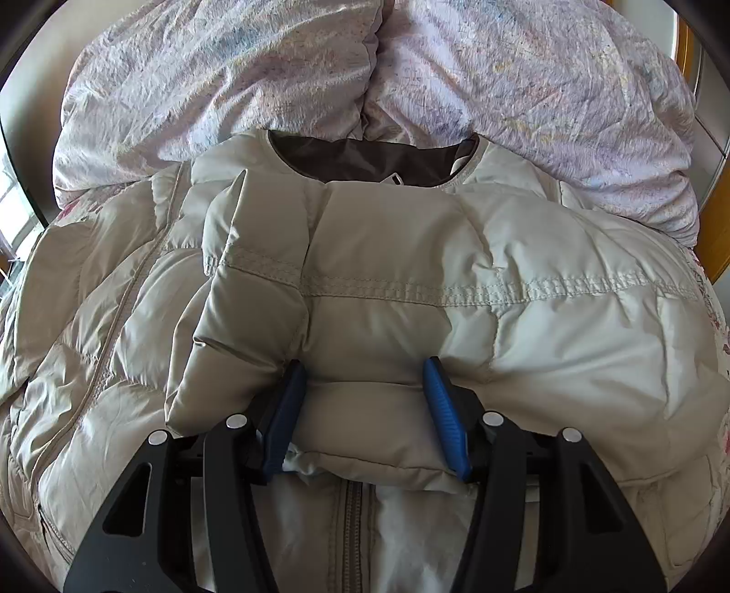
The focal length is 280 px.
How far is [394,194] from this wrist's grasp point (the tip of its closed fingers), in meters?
0.088

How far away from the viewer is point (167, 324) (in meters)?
0.118

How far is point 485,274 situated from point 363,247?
54mm

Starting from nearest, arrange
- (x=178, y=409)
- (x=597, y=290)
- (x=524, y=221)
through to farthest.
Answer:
(x=178, y=409), (x=597, y=290), (x=524, y=221)

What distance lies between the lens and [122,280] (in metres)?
0.139

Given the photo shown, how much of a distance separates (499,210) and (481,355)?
0.076 metres

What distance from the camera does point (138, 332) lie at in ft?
0.377

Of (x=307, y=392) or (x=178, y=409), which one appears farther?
(x=307, y=392)

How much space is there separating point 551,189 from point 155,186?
0.365 m

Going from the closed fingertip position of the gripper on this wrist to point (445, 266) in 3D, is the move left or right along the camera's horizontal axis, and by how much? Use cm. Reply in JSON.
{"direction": "right", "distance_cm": 3.4}

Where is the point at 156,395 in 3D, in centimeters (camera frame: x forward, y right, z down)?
(9.5, -9.3, 4.4)

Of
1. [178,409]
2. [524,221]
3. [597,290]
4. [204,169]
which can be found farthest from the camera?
[204,169]

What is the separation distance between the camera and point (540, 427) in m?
0.089

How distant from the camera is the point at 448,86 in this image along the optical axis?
0.680 feet

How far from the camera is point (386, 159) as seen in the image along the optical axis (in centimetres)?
21.0

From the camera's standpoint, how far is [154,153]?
0.799ft

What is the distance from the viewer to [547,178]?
0.677 ft

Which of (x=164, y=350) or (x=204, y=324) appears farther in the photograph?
(x=164, y=350)

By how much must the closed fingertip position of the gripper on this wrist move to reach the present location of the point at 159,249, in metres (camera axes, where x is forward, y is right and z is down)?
(0.027, -0.145, -0.070)

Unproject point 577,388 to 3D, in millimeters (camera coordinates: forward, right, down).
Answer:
(90, 91, 39)

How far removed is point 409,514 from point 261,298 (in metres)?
0.094

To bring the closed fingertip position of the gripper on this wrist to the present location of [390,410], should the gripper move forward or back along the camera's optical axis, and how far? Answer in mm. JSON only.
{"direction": "back", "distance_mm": 30}

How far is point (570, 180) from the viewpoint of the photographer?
0.224m

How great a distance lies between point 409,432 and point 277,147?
229mm

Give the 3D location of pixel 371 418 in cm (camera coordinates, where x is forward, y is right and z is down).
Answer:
(9.5, 0.2, 4.4)

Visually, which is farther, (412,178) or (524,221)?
(412,178)

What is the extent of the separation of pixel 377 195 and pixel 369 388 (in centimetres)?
8.8
